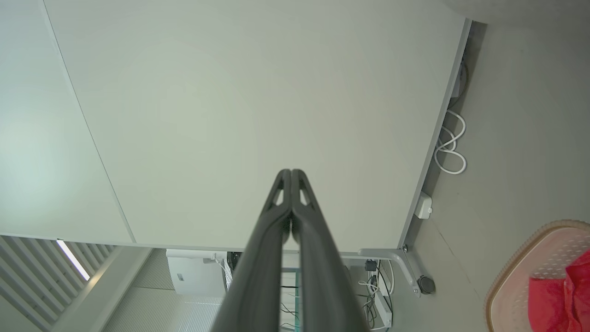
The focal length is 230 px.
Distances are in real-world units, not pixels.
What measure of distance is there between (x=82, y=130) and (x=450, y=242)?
1312mm

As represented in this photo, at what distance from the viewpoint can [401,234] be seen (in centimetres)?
94.4

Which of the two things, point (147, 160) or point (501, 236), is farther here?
point (147, 160)

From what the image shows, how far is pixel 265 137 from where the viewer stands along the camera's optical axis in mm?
749

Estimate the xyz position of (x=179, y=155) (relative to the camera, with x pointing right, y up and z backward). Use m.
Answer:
(-0.401, 0.031, -0.787)

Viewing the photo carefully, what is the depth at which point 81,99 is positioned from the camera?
689 mm

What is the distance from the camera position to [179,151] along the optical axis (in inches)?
30.69

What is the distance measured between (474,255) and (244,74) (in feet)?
2.813

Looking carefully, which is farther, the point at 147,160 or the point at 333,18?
the point at 147,160

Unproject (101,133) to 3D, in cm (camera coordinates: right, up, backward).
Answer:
(-65.4, 10.2, -74.8)

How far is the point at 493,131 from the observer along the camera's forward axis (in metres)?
0.584

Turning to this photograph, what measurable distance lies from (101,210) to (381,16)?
4.065 feet

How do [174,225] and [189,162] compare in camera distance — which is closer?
[189,162]

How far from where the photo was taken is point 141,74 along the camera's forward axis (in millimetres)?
655

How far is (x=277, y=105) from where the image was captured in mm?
697

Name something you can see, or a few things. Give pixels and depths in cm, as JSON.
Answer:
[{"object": "basket", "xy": [520, 272], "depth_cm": 36.3}]

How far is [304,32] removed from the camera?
1.973ft

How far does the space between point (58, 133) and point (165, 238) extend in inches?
21.94
